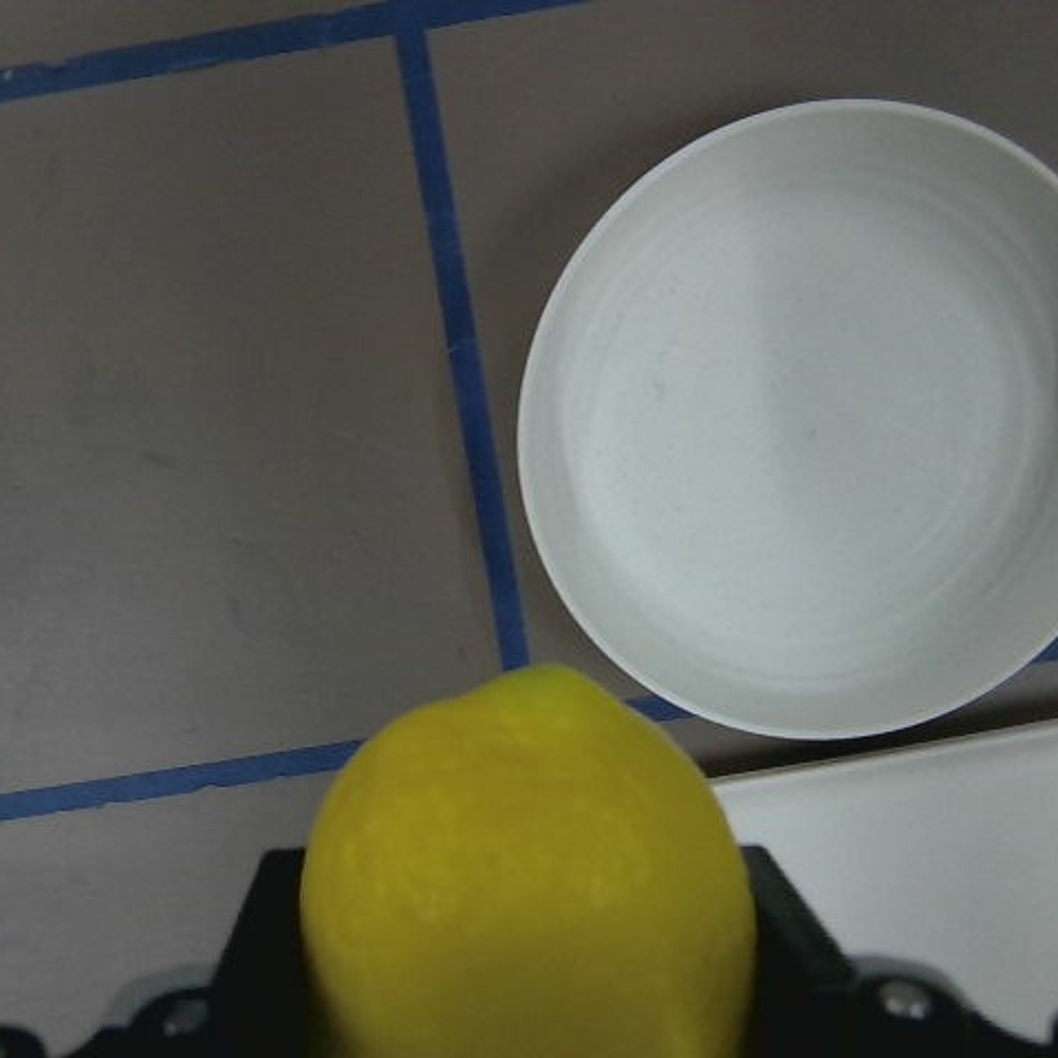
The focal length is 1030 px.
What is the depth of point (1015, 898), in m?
0.374
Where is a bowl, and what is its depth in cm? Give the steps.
Location: (832, 386)
Edge pixels: (827, 102), (827, 737)
Apparent size = 737 − 102 = 635 px
Real size ≈ 20.0 cm
Distance = focal length × real size ÷ apparent size = 1030 × 20.0 ÷ 635 = 32.4 cm
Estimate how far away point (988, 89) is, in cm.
32.4
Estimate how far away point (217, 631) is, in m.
0.357
